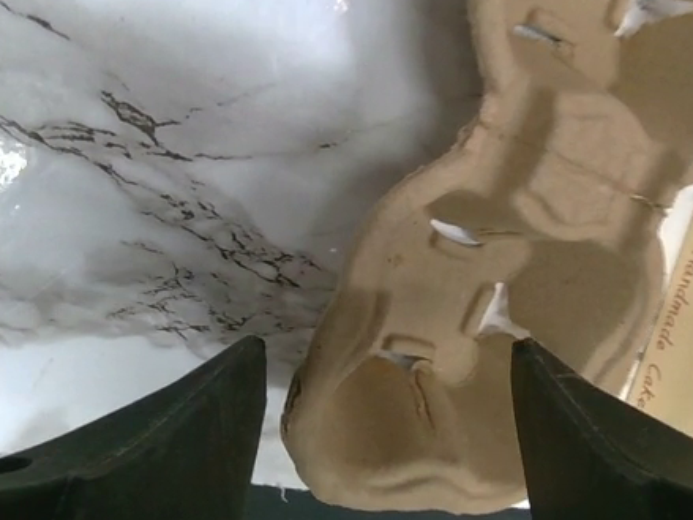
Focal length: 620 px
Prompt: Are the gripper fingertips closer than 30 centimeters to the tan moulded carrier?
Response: Yep.

